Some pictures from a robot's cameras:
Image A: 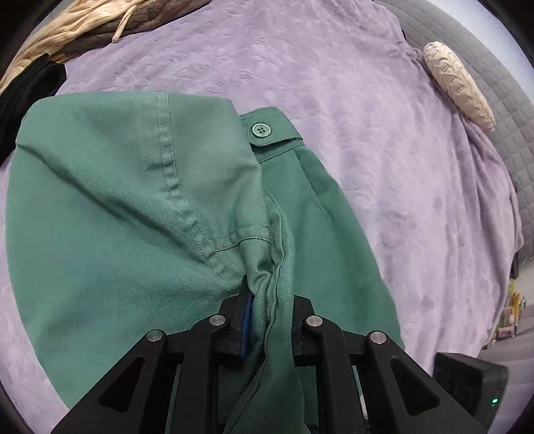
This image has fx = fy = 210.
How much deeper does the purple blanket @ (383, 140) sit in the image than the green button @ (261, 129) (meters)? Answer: 0.111
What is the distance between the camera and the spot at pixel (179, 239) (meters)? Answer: 0.115
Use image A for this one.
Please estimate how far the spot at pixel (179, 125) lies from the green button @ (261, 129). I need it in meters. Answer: 0.064
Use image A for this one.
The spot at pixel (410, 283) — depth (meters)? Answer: 0.201
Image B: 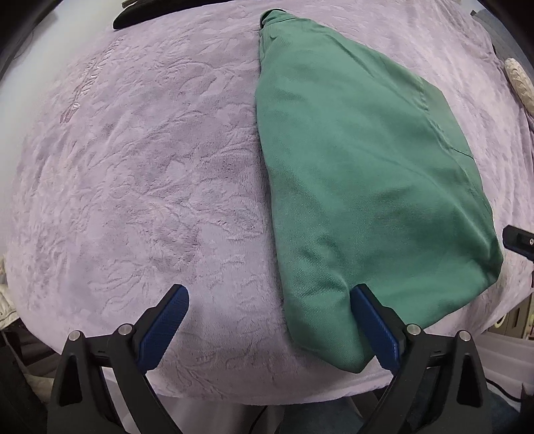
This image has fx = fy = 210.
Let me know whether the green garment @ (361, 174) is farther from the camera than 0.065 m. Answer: Yes
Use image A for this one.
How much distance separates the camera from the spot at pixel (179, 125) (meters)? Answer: 0.127
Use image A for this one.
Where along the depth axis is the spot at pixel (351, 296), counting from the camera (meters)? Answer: 0.134
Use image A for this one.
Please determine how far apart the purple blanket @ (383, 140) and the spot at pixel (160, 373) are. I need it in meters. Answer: 0.353
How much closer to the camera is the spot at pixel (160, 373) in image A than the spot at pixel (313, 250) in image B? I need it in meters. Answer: 0.061
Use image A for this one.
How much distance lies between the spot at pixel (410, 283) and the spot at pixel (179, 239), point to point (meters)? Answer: 0.251
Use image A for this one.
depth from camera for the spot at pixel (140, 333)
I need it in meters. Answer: 0.097
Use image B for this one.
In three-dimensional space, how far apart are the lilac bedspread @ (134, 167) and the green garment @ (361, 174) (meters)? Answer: 0.191
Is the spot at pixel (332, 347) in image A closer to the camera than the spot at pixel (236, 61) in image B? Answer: Yes
